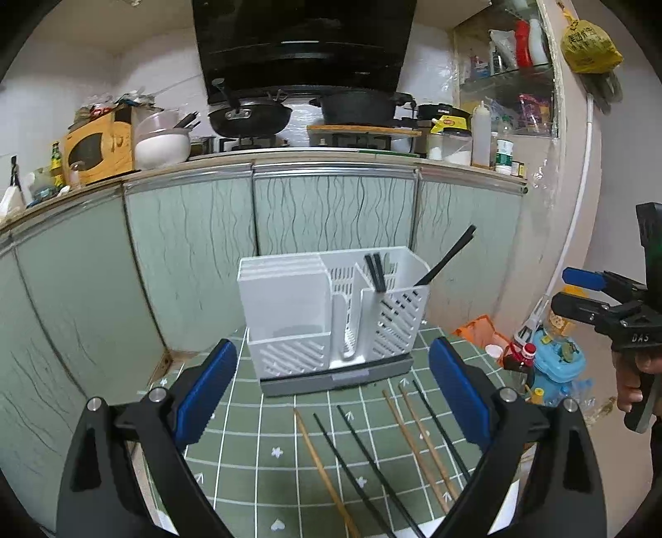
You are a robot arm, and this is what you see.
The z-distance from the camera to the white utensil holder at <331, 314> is 0.300 metres.
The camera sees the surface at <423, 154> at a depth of 0.943 metres.
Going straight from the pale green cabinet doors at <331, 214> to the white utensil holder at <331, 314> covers 0.436 metres.
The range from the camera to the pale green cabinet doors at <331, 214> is 0.682 metres.
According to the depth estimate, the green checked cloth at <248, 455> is 0.246 metres from the camera.
